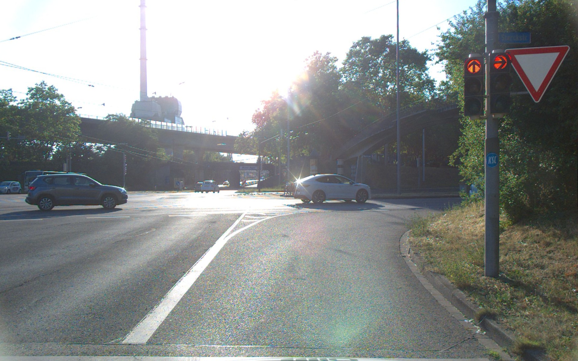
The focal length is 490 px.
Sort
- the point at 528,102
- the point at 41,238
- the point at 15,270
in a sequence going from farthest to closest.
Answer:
the point at 41,238
the point at 528,102
the point at 15,270

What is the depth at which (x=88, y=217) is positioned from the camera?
18151mm

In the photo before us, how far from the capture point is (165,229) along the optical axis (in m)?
14.4

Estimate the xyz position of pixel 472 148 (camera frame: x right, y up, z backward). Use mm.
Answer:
(5288, 827, -14345)

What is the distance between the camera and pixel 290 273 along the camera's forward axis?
25.5 feet

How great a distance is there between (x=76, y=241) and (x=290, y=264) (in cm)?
594

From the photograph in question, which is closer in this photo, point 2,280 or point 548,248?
point 2,280

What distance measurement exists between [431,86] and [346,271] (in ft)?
233

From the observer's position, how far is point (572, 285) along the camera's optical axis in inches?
245

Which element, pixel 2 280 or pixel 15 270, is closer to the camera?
pixel 2 280

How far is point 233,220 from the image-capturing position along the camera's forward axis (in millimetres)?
17299

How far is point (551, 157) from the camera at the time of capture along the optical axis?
9578 millimetres

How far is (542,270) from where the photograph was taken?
275 inches

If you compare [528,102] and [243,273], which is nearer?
[243,273]

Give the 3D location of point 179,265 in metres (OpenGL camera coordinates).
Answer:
(-1.95, -1.44, -8.33)

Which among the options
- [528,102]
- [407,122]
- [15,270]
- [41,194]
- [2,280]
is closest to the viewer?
[2,280]

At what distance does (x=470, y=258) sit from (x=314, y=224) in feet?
26.5

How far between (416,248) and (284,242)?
315 cm

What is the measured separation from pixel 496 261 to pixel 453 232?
3.28 metres

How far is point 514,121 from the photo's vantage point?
937 centimetres

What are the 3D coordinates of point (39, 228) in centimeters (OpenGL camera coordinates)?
(-757, -145, -1447)

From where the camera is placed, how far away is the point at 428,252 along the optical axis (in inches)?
365

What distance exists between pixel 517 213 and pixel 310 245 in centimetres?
472
